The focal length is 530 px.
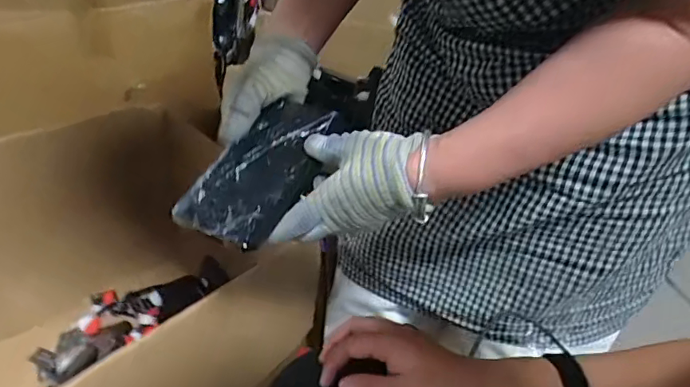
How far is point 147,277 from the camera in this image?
3.627ft

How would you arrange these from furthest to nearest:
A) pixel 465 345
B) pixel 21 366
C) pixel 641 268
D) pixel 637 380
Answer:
pixel 21 366 → pixel 465 345 → pixel 641 268 → pixel 637 380

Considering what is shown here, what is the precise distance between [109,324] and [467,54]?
86.6 cm

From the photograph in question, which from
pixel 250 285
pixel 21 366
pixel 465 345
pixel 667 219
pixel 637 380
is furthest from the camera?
pixel 21 366

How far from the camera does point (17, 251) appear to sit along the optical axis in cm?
92.9

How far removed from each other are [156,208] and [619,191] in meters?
0.826

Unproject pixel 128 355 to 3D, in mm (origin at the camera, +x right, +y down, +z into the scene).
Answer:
(-235, 176, 569)

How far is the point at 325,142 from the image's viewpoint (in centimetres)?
45.1

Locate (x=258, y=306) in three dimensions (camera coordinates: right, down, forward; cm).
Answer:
(-11.7, 15.2, 70.7)

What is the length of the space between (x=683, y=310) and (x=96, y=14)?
4.667 ft

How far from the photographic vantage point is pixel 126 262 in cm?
106.7

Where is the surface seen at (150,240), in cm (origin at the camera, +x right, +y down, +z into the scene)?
(-39.7, 9.7, 106.8)

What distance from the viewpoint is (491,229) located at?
0.568 meters

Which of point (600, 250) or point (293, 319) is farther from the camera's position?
point (293, 319)

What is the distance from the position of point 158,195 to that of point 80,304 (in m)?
0.279

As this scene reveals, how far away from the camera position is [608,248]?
55.1cm

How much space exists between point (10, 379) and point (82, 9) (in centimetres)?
75.0

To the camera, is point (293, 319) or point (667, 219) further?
point (293, 319)

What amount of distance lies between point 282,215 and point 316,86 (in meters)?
0.951

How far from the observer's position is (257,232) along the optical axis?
1.429 ft

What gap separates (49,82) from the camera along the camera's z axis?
1.137 metres

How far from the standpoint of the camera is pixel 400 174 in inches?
15.69

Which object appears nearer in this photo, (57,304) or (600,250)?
(600,250)
